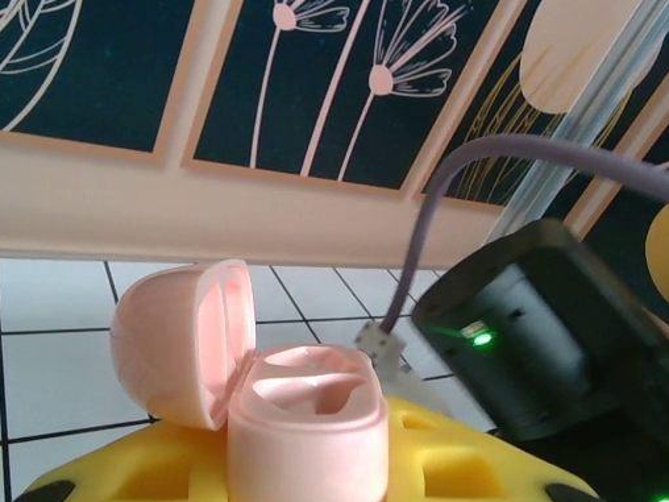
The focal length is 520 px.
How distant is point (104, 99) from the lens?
1.506ft

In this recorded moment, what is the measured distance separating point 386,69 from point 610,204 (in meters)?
0.43

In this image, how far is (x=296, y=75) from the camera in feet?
1.78

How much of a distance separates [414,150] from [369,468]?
66.6 centimetres

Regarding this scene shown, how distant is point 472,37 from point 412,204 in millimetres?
239

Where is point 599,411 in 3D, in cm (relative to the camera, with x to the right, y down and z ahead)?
(9.3, 5.6, 18.9)

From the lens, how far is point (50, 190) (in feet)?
1.58

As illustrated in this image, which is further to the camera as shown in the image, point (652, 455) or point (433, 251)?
point (433, 251)

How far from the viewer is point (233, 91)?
0.52m

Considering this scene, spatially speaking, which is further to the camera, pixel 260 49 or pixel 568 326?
pixel 260 49

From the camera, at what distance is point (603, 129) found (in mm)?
809

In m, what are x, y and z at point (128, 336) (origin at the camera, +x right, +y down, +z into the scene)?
(-0.027, 0.011, 0.066)

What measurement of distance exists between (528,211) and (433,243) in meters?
0.17

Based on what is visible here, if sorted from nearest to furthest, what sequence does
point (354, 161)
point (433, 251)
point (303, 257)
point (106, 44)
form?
point (106, 44)
point (354, 161)
point (303, 257)
point (433, 251)

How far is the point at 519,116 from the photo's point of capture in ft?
2.51

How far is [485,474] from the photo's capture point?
6.9 centimetres

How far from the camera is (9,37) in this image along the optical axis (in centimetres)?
39.3

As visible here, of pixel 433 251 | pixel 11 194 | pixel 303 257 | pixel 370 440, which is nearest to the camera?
pixel 370 440

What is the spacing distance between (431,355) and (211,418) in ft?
1.94

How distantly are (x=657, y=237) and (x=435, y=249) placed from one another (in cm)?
30.8

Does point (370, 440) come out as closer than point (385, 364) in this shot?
Yes

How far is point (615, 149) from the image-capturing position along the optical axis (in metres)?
0.80

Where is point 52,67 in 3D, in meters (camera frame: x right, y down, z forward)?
(-0.240, -0.156, 0.421)
